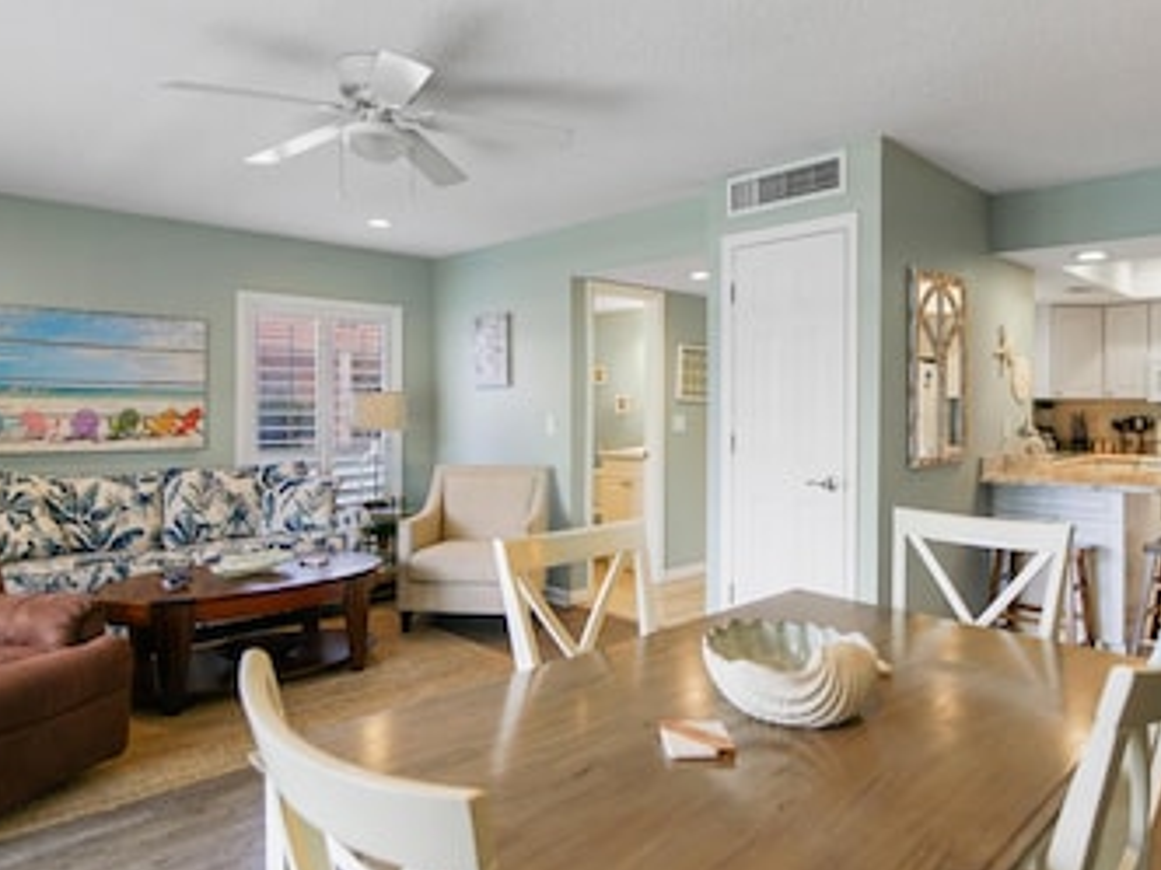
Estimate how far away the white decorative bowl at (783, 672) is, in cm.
137.0
